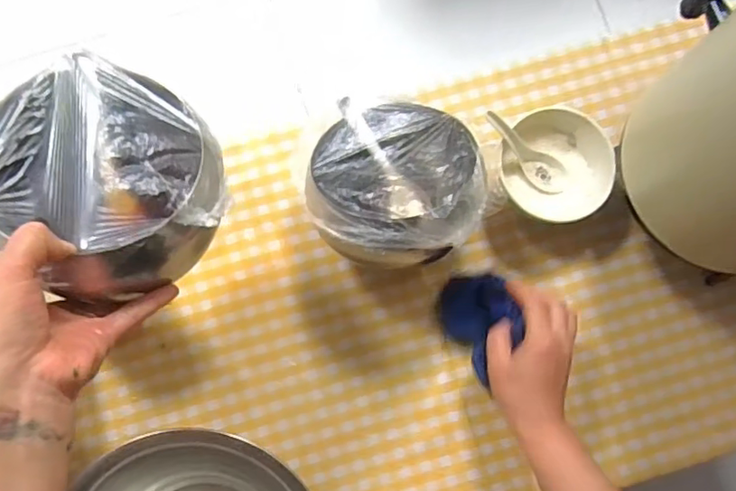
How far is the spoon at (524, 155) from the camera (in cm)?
59.7
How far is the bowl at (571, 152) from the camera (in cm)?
61.5
